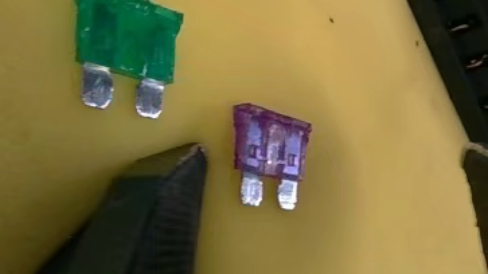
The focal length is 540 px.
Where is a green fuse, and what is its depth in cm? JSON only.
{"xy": [127, 34], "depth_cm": 8.7}
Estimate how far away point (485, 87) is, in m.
0.192
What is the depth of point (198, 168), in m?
0.085
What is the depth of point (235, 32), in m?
0.114
